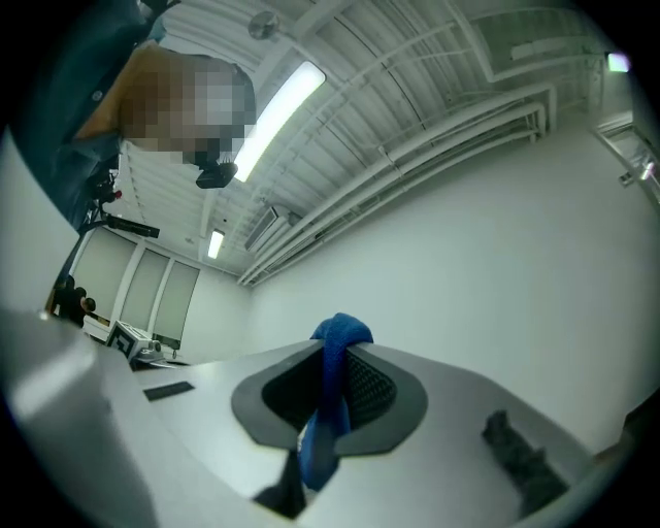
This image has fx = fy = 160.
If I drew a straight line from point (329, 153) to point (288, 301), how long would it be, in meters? Somewhere around 2.192 m.
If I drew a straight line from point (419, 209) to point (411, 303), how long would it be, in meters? Somewhere around 0.879 m.
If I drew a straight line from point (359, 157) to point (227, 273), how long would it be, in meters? Somewhere around 4.308 m.
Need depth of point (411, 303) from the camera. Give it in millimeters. The depth is 1100 mm.
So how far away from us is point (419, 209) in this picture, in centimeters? Estimated at 132.6 cm.
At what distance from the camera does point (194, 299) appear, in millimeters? The depth is 3050 mm.
